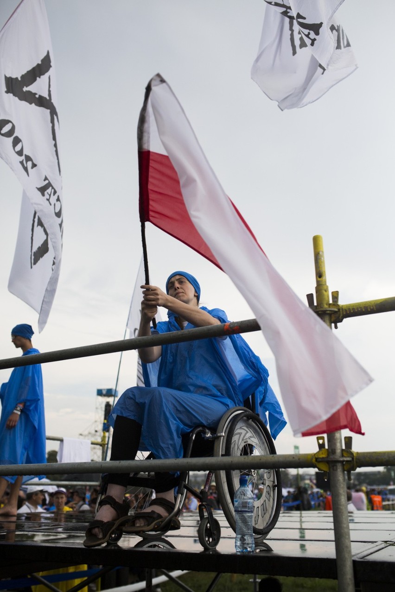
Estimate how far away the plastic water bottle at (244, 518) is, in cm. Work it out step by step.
Edge pixels: (243, 474), (245, 553)
True size ~ 32.9 cm
Size in pixels = sqrt((245 - 243)**2 + (553 - 474)**2) = 79 px
Focal length ~ 510 px
Distance from the camera = focal length * true size / size in pixels = 510 * 32.9 / 79 = 212.4 cm
